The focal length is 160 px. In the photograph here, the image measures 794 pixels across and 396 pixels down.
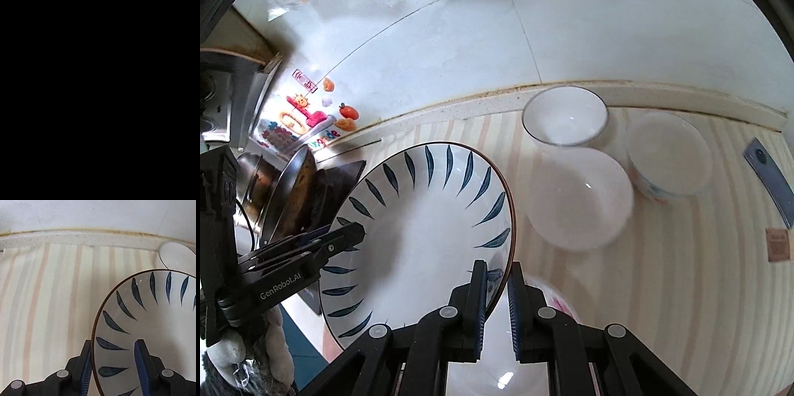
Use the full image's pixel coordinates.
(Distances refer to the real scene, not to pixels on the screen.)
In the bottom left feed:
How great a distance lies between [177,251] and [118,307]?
0.279 m

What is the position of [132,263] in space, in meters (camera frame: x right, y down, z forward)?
(0.081, -0.083, 0.362)

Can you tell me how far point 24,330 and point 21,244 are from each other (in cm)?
22.6

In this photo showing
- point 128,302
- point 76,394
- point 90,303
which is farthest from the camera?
point 90,303

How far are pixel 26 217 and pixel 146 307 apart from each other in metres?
0.331

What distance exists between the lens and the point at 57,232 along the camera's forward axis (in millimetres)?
344

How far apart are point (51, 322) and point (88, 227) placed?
0.753 ft

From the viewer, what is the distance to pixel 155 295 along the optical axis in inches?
6.02

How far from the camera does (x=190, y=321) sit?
0.496 ft

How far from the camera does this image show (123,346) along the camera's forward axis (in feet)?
0.432

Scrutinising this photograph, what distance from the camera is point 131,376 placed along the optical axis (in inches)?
4.92

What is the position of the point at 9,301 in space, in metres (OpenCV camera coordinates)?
(-0.195, 0.006, 0.303)

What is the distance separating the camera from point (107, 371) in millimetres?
117

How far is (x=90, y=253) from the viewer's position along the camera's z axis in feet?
1.210

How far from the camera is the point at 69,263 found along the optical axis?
35.2 cm

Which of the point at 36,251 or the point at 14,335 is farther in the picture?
the point at 36,251

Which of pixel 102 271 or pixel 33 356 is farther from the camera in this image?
pixel 102 271
